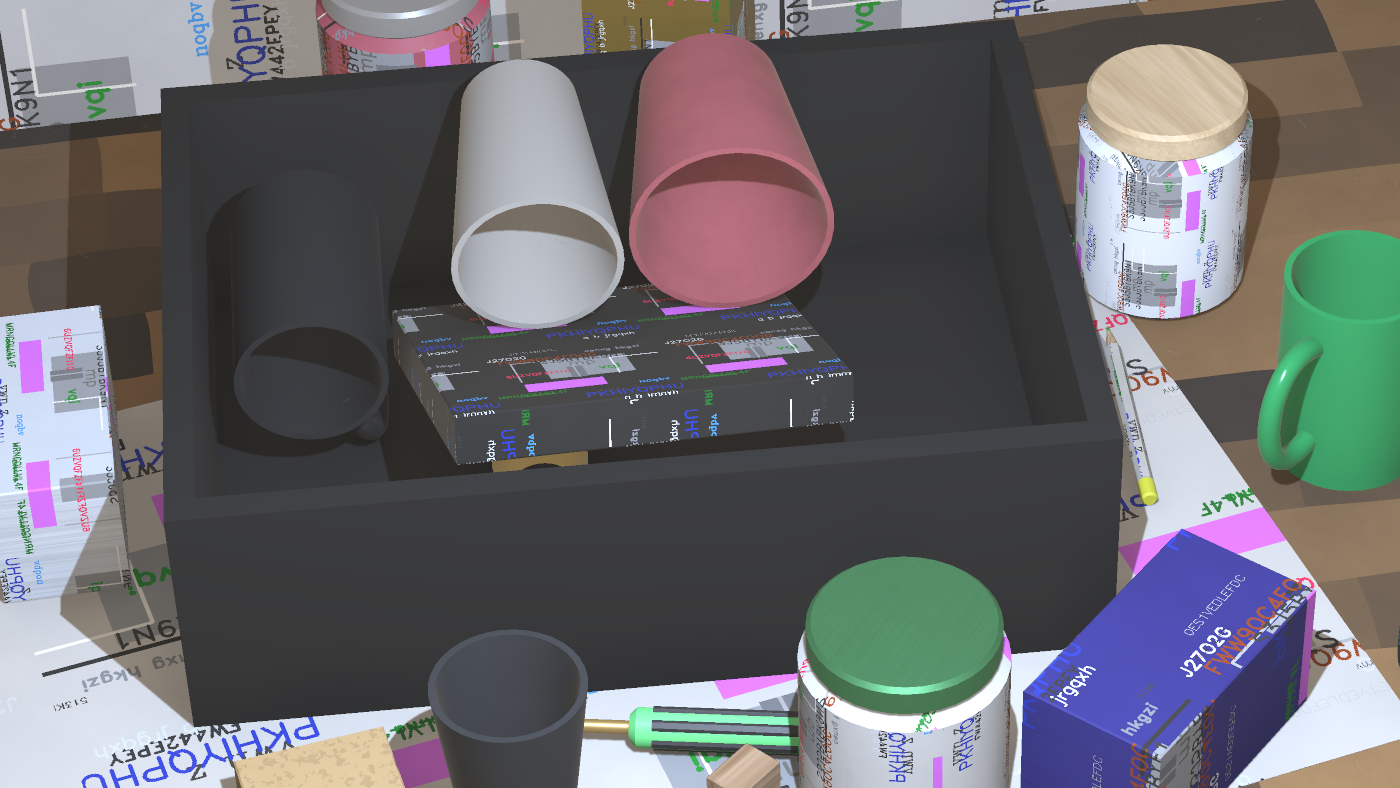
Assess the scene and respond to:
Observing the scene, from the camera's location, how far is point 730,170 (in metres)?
1.997

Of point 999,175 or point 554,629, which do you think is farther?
point 999,175

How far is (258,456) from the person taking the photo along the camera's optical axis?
1.987 m

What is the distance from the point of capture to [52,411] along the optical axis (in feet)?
6.301

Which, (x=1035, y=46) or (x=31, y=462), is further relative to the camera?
(x=1035, y=46)

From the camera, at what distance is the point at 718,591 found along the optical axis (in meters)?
1.838

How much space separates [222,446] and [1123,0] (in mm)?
702

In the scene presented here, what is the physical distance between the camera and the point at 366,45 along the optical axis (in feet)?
6.707

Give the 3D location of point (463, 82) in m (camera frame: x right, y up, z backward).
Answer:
(-0.110, 0.145, -2.006)

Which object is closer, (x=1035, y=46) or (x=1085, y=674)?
(x=1085, y=674)

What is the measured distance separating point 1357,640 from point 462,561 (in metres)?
0.393

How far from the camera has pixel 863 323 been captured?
2.047 meters

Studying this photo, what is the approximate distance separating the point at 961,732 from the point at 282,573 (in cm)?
29.4

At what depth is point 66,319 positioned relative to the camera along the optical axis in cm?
196.9

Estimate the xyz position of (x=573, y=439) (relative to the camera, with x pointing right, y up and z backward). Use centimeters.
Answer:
(-5.4, -1.9, -184.0)

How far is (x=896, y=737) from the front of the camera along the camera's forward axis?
173.2 cm

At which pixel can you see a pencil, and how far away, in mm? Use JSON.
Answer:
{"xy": [1130, 421], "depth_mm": 1982}

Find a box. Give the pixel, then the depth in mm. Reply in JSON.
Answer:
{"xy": [1173, 676], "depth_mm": 1773}

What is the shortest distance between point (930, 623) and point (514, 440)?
206 mm
